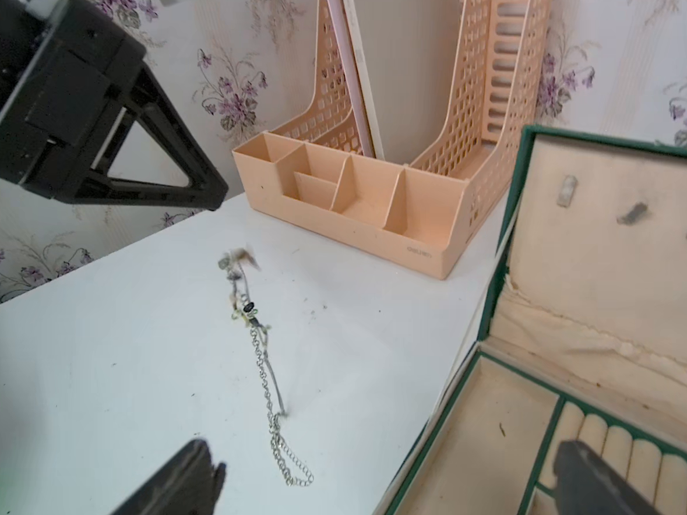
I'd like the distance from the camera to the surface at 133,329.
~0.466 m.
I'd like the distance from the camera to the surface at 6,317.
~0.507 m.
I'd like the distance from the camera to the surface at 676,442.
~0.240 m.
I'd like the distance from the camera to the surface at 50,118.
~0.146 m.
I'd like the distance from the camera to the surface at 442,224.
~0.481 m.
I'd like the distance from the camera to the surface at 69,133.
~0.151 m.
